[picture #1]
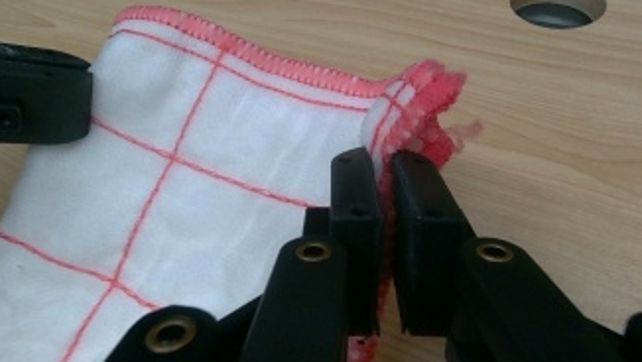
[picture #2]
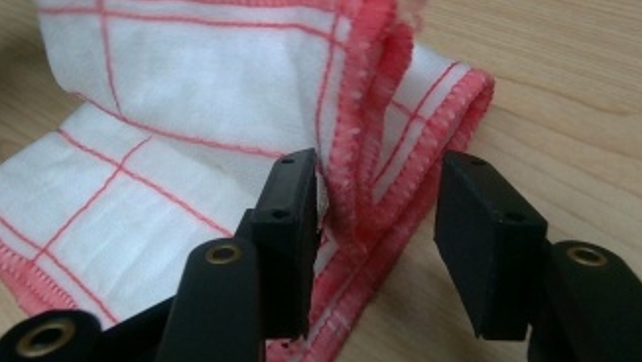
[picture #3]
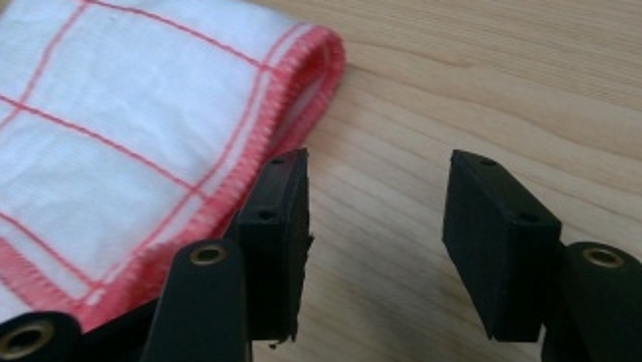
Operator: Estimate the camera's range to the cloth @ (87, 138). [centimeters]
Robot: 13.5
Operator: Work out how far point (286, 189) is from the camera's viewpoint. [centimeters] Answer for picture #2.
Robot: 7.9
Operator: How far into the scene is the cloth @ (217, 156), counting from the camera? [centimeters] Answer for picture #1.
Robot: 12.4
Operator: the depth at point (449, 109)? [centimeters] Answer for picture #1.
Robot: 20.2
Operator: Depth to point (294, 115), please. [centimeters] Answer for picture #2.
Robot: 10.0
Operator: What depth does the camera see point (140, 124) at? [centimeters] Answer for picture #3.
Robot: 13.4
